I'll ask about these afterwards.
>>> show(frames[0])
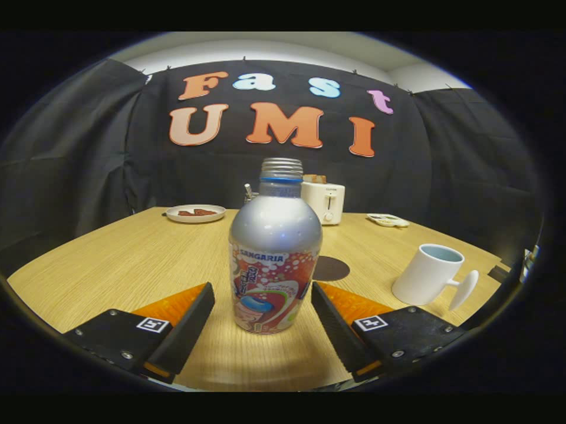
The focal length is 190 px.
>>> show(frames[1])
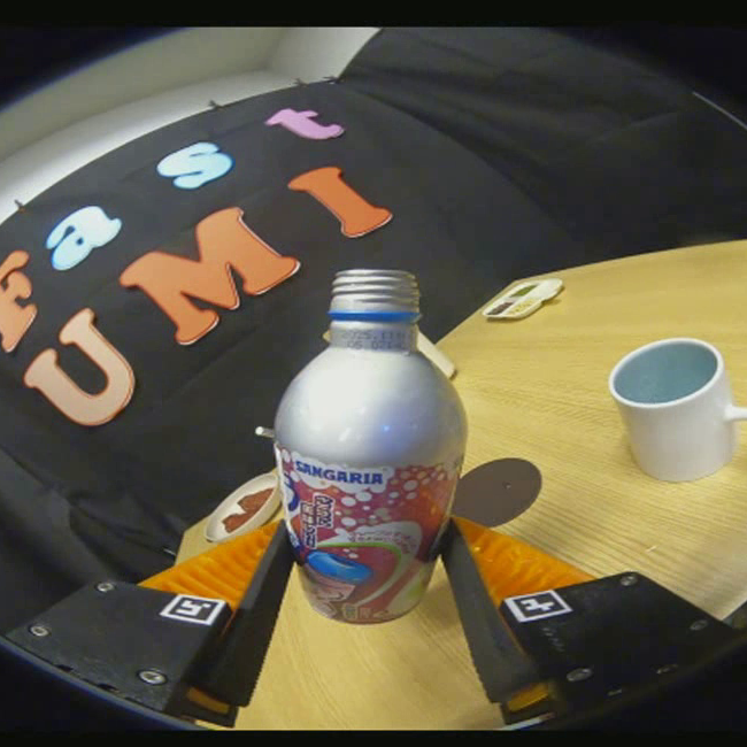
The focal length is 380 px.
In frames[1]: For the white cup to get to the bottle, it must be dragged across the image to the left.
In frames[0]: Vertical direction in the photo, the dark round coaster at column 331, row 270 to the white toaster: up.
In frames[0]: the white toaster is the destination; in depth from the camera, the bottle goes farther
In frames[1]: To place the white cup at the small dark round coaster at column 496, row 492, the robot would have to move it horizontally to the left in the image.
